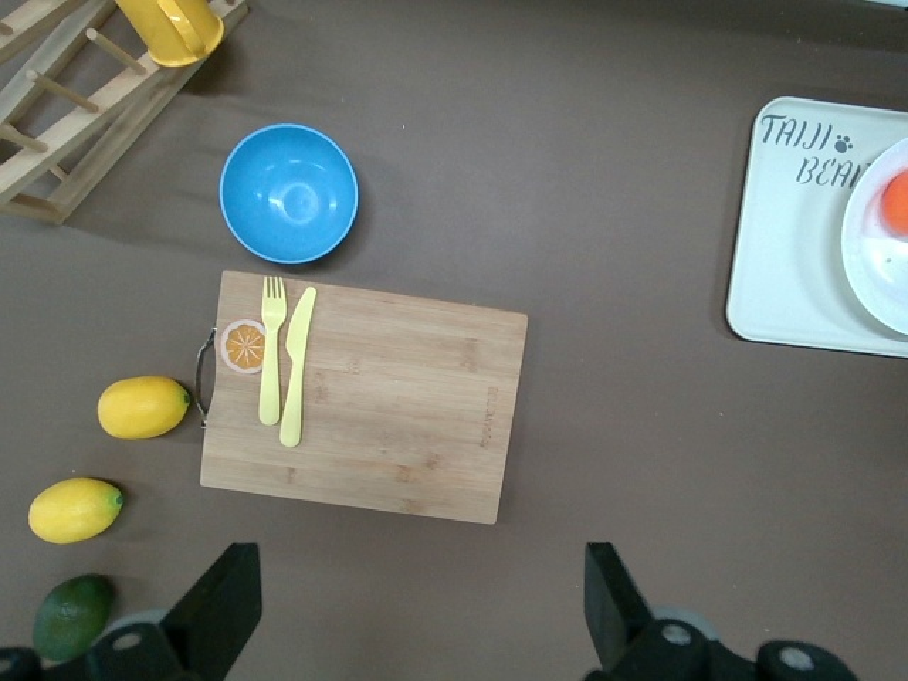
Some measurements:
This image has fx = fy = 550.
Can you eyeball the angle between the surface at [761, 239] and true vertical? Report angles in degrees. 89
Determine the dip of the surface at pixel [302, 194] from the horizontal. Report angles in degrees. 7
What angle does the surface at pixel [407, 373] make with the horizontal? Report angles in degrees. 0
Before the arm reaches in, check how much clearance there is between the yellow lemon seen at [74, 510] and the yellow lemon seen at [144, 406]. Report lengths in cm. 6.1
